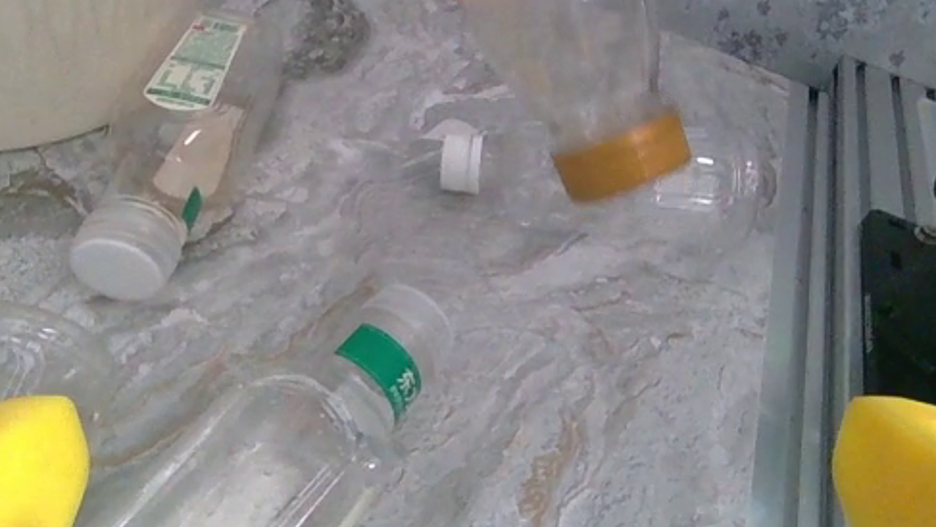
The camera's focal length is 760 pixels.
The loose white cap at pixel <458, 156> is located 31 centimeters from the end effector's fingertips.
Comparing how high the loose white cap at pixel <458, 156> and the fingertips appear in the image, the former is higher.
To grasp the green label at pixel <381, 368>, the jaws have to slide left.
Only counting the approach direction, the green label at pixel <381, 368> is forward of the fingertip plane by 15 centimeters.
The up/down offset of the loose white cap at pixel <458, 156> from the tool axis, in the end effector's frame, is 10 centimeters down.
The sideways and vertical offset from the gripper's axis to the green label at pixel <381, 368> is 3 centimeters left and 12 centimeters down.
